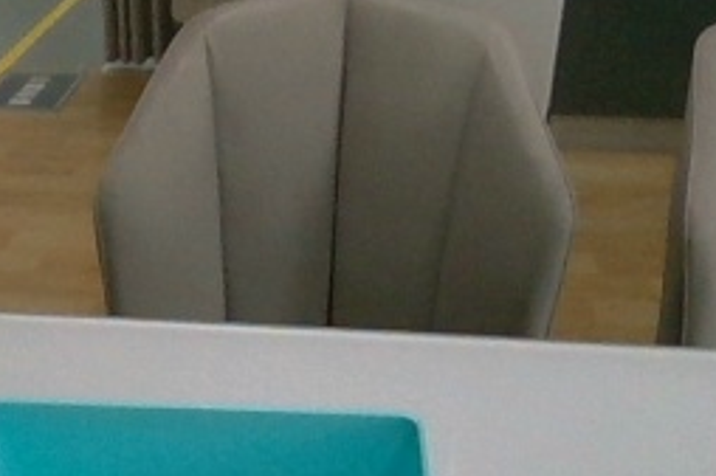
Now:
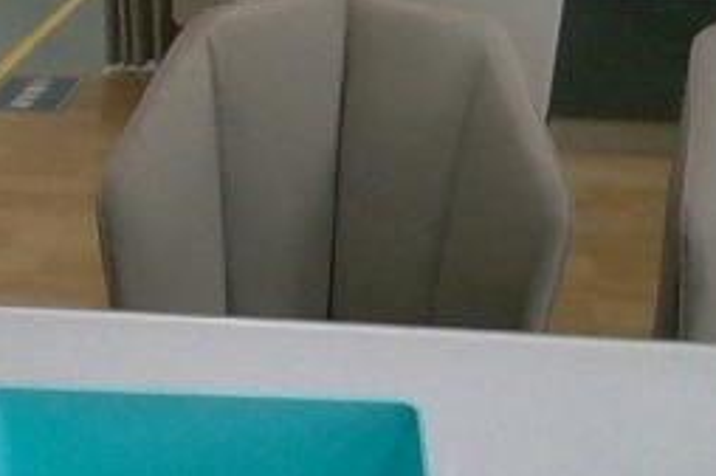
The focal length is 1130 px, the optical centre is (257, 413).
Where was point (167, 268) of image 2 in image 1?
[165, 273]
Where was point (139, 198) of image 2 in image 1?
[136, 202]
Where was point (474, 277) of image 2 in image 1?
[476, 281]
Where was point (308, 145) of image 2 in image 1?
[307, 147]
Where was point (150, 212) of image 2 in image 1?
[148, 216]
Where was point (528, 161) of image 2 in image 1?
[530, 164]
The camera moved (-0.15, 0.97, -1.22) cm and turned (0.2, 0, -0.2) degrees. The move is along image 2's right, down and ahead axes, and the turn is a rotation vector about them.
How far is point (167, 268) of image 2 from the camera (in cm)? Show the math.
Match in image 1: (165, 273)
Lens distortion: small
With the camera's turn undone = (165, 273) rotated by (-0.2, 0, 0.2) degrees = (166, 277)
Disparity in y = 277 − 268 = 9 px, too small to triangulate
Depth ≈ 103.5 cm
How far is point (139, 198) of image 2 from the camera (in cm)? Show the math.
Match in image 1: (136, 202)
Lens distortion: small
With the camera's turn undone = (136, 202) rotated by (-0.2, 0, 0.2) degrees = (137, 206)
Disparity in y = 206 − 198 = 8 px, too small to triangulate
Depth ≈ 100.3 cm
